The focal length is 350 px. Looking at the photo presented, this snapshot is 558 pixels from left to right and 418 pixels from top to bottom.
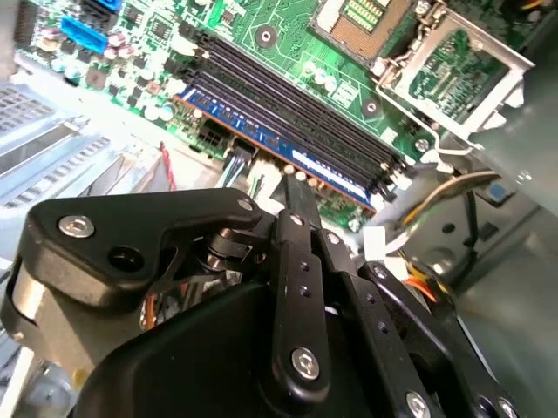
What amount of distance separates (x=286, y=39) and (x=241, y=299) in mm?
160

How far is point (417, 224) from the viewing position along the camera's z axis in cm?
24.4

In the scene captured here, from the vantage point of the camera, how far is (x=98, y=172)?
7.27 inches

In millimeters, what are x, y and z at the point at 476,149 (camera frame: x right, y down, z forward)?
(114, -34, 197)

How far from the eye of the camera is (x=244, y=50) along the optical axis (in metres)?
0.193

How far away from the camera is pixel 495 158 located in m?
0.184

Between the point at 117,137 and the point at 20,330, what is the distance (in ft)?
0.566

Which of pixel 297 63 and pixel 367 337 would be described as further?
pixel 297 63

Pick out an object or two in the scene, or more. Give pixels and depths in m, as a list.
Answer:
- CPU socket [366,17]: 0.186 m
- ram [279,148]: 0.199 m

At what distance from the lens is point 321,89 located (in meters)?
0.205

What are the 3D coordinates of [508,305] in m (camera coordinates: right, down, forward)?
(0.171, 0.072, 0.253)

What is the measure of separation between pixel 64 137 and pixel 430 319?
0.662 ft

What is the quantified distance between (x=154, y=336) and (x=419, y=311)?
0.080 metres

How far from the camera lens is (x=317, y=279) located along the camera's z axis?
9.2 cm

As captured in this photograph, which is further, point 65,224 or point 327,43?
point 327,43

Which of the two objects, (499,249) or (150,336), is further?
(499,249)

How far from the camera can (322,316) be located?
0.256 ft

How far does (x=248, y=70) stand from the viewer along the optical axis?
0.195 meters
